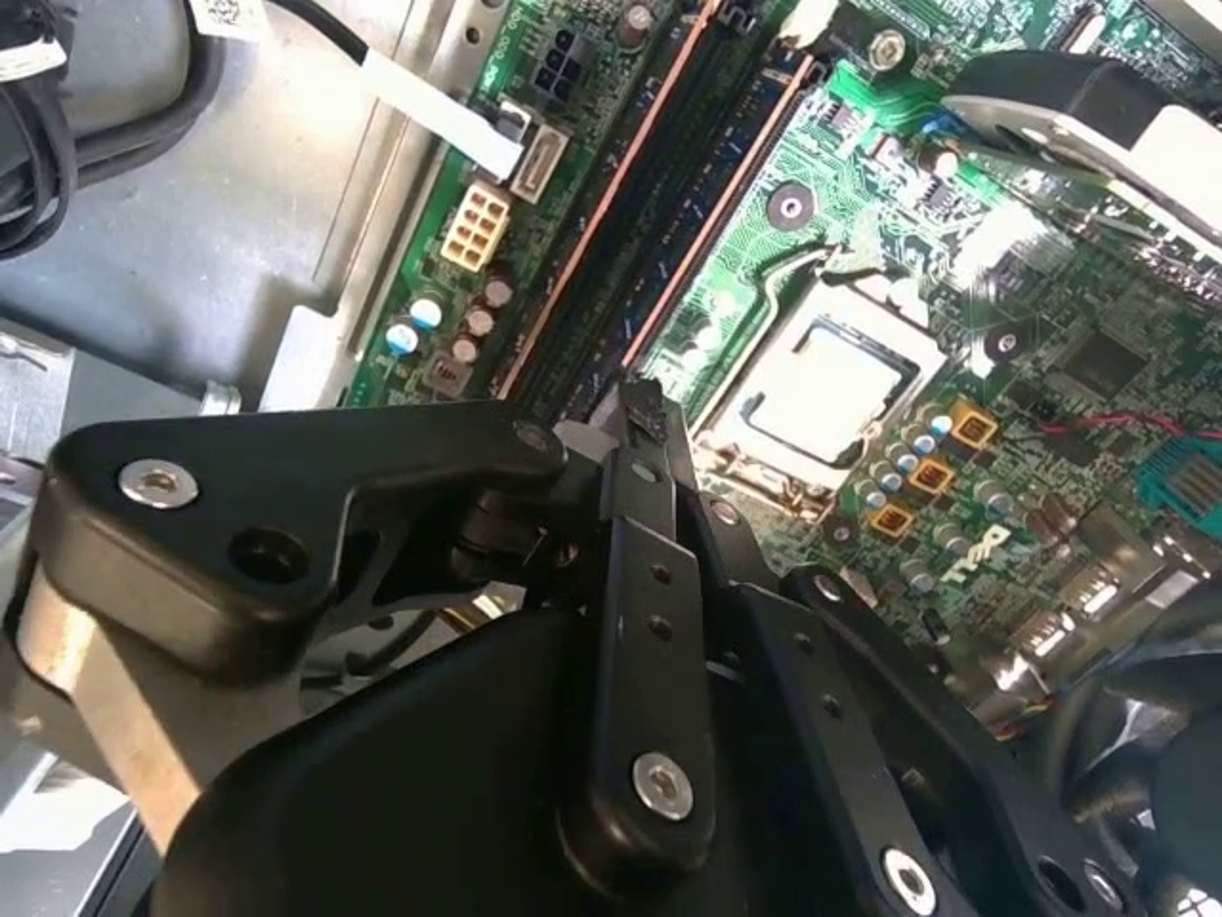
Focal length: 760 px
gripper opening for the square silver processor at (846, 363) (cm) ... 5.6
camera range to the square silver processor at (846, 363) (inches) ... 8.2
